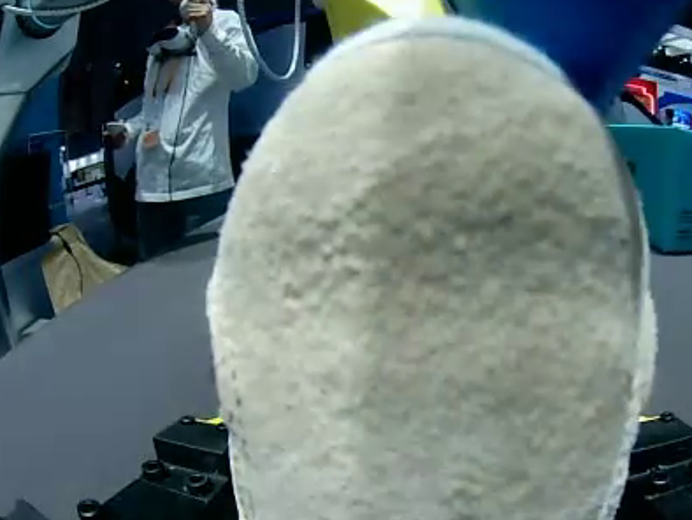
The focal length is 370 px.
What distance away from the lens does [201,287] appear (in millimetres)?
327

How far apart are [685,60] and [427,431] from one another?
264.68 inches

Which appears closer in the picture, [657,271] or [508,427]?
[508,427]

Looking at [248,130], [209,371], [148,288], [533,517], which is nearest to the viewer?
[533,517]

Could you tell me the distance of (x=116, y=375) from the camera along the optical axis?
0.646 ft

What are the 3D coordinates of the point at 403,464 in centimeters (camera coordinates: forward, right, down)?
(4.3, 0.6, 2.7)

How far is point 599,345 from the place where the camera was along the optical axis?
0.132 ft

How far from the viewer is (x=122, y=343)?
0.769ft

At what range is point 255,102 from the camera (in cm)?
252.8

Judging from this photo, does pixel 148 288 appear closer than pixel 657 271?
No

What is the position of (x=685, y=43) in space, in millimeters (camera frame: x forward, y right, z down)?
(3180, 4958, -3550)

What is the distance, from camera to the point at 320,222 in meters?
0.05

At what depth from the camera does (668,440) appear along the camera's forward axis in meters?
0.05

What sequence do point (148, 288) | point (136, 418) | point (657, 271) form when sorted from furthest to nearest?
point (148, 288) → point (657, 271) → point (136, 418)

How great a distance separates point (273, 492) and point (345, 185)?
48mm

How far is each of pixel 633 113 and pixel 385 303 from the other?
3.23 metres

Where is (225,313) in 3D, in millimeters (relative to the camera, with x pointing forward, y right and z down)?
(57, -20, 8)

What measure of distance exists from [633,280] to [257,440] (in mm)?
61

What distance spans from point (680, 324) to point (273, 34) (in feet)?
9.84

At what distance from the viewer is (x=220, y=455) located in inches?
2.86

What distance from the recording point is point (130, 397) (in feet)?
0.57
